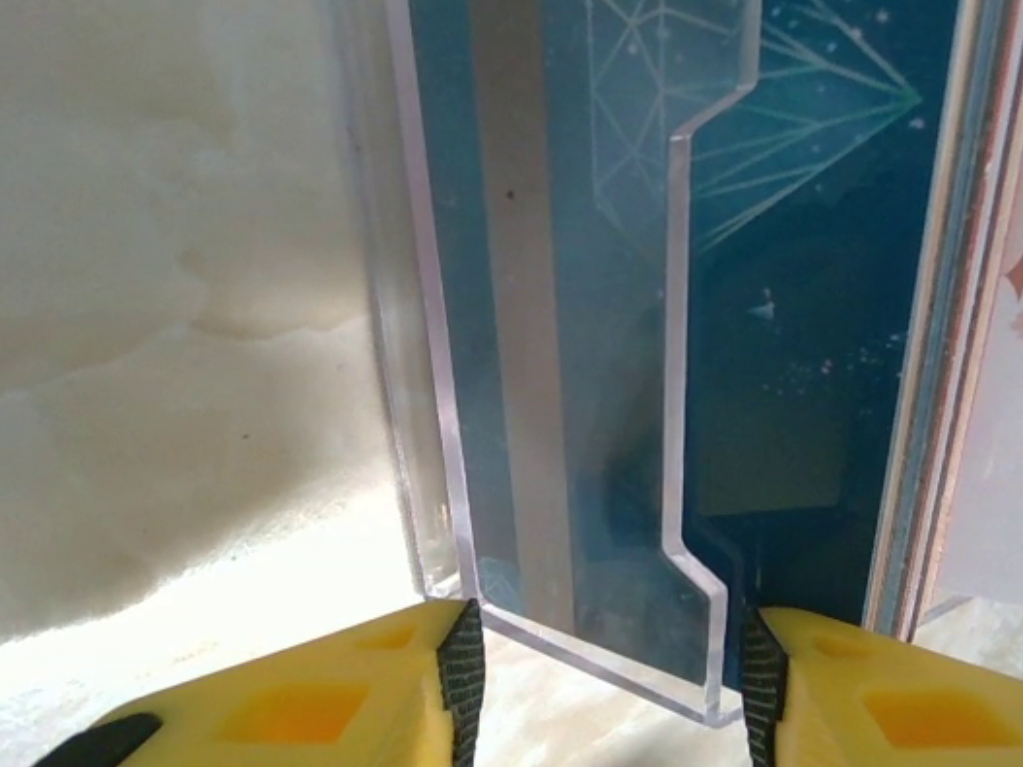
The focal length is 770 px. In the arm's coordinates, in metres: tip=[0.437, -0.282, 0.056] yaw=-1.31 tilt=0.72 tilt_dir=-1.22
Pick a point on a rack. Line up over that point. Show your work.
Rack: at (565, 474)
Where the gripper would land: (613, 639)
Gap right in the image ≈ -0.003 m
Gap up in the image ≈ 0.021 m
Image right, in the arm's axes = (cos(yaw), sin(yaw)) = (cos(-1.31), sin(-1.31)) = (0.258, -0.966)
Image up, in the arm's axes = (-sin(yaw), cos(yaw)) = (0.966, 0.258)
Move = gap right × image right + gap up × image up = -0.003 × (0.258, -0.966) + 0.021 × (0.966, 0.258) = (0.020, 0.008) m
Goal = tip + move = (0.437, -0.282) + (0.020, 0.008) = (0.457, -0.274) m
Distance to move = √(0.020² + 0.008²) = 0.022 m
Lined up to begin with (within 0.02 m)? 0.022 ≥ 0.02, so no
